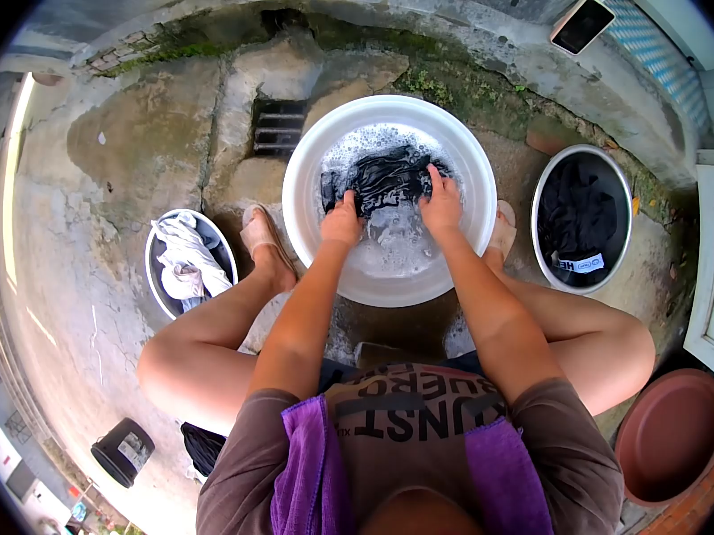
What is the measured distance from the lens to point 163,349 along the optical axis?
0.308 m

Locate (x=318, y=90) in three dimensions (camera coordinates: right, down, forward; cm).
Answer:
(-10.6, -47.7, 62.7)

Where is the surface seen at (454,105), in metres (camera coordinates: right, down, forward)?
(0.233, -0.396, 0.557)

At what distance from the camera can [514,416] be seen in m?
0.214

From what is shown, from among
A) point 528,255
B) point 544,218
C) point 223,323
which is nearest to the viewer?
point 223,323

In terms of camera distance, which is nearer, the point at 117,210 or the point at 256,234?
the point at 256,234

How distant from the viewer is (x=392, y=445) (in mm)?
212

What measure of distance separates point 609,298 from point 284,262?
1028 millimetres

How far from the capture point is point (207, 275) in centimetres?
67.1

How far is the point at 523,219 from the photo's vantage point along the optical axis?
61.3 centimetres

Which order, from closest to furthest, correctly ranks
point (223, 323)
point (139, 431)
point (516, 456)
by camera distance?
1. point (516, 456)
2. point (223, 323)
3. point (139, 431)

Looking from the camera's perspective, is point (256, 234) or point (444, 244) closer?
point (444, 244)

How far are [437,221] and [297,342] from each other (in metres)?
0.312

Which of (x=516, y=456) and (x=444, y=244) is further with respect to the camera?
(x=444, y=244)

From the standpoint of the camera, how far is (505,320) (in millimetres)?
317

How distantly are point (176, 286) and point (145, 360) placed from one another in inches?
16.85

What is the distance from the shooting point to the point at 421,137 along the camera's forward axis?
1.653 feet

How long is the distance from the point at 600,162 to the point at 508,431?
797 mm

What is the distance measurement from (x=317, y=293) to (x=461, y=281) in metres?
0.215

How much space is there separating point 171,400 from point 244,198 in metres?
0.582

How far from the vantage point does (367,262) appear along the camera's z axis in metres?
0.585

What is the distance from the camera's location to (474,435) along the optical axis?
0.510ft

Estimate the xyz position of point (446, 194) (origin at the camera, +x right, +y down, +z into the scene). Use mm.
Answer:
(174, -142, 504)
